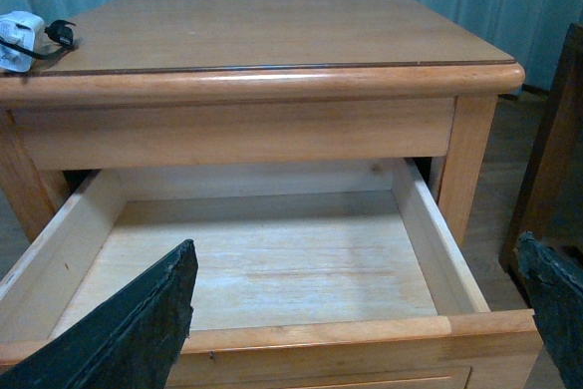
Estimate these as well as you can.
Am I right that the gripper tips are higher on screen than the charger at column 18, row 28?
no

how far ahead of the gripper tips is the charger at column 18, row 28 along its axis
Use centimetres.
23.7

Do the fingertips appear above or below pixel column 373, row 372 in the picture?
above

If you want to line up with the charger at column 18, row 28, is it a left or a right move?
left

